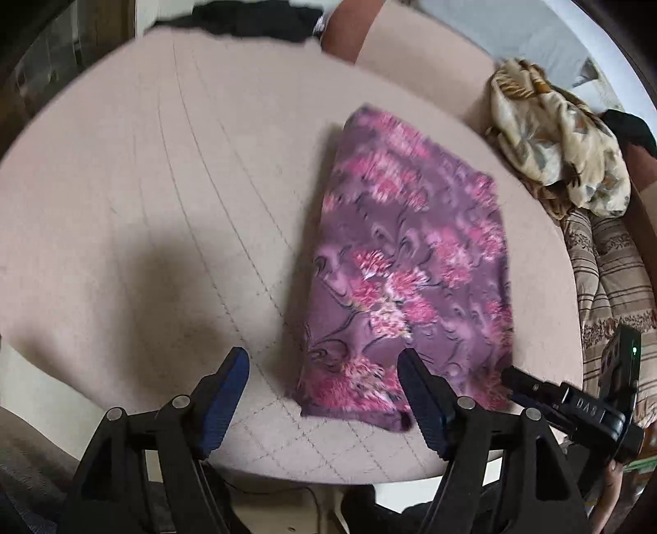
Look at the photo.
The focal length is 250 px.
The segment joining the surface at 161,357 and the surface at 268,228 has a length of 12.7 centimetres.
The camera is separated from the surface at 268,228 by 19.5 centimetres.
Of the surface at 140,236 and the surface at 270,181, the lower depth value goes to the surface at 140,236.
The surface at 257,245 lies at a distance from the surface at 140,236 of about 9.9 centimetres.
